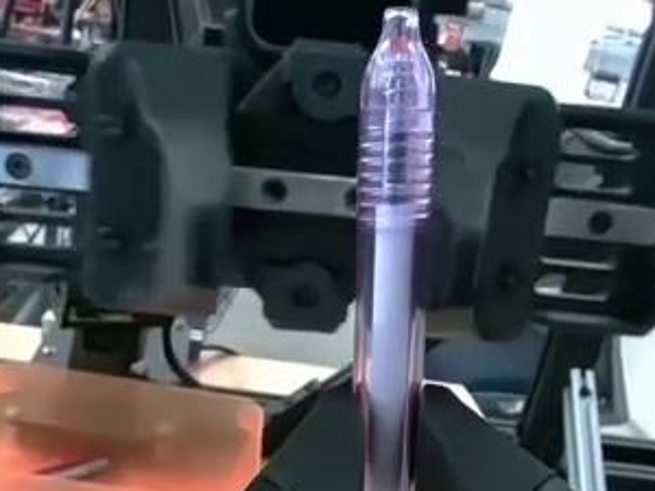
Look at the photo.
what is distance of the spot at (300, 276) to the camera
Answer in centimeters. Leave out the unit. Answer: 17.7
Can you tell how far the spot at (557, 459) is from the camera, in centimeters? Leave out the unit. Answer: 57.5
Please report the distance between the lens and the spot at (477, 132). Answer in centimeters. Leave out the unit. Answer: 15.4
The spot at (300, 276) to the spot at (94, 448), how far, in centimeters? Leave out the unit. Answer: 39.0
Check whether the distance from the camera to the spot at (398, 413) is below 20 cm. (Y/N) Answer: Y
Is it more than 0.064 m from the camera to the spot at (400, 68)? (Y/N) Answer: Y
